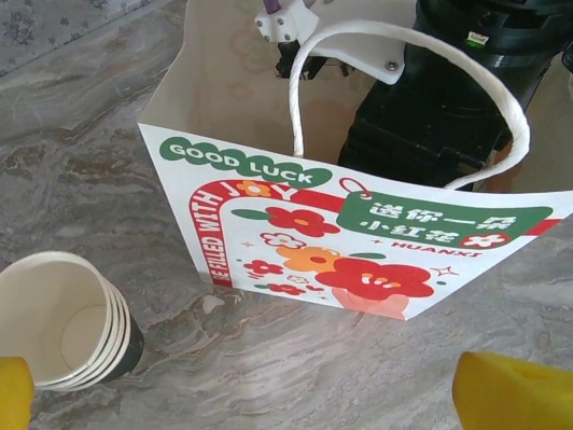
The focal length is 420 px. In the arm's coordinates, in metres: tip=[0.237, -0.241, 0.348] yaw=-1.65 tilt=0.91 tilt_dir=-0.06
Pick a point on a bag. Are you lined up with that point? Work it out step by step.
Bag: at (277, 223)
Going straight down, the gripper lands at: (248, 417)
Offset right in the image: about 0.021 m
Offset up in the image: about 0.106 m
Image right, in the arm's axes = (cos(yaw), sin(yaw)) = (cos(-1.65), sin(-1.65)) = (-0.079, -0.997)
Image up, in the arm's axes = (-sin(yaw), cos(yaw)) = (0.997, -0.079)
Move = offset right * image right + offset up * image up = 0.021 * (-0.079, -0.997) + 0.106 * (0.997, -0.079) = (0.104, -0.029) m
Goal = tip + move = (0.237, -0.241) + (0.104, -0.029) = (0.341, -0.270) m
Distance to move = sqrt(0.104^2 + (-0.029)^2) = 0.108 m
Lined up (within 0.02 m)? 0.108 >= 0.02, so no
